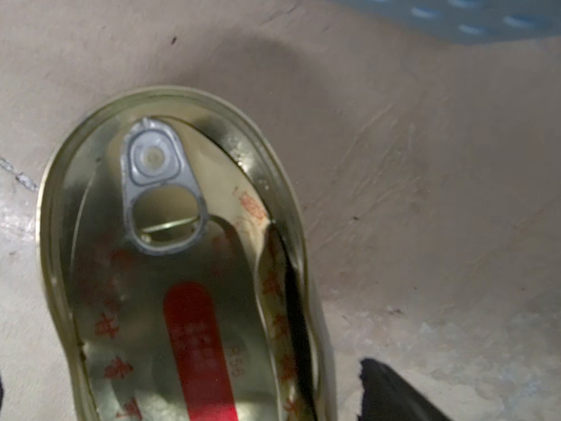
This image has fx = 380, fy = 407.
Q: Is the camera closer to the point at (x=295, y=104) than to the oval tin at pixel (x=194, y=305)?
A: no
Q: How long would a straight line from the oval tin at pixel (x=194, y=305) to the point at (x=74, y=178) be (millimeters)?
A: Best guess: 44 millimeters.
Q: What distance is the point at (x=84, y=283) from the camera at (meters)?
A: Depth: 0.092 meters.
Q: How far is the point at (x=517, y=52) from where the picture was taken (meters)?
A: It's about 0.155 meters away.
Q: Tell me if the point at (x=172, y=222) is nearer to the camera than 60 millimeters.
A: no
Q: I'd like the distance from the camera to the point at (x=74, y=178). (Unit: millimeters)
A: About 85 millimeters from the camera.
